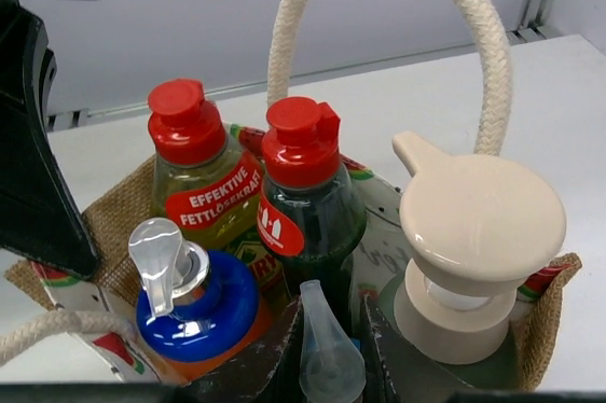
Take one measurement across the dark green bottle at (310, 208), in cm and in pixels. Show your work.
Physical span: about 4.8 cm
Edges: (259, 206), (365, 212)
Span in pixels = sqrt((365 - 259)^2 + (212 - 206)^2) = 106 px
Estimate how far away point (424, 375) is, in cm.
8.3
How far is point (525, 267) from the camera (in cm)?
11.3
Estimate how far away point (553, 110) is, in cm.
47.0
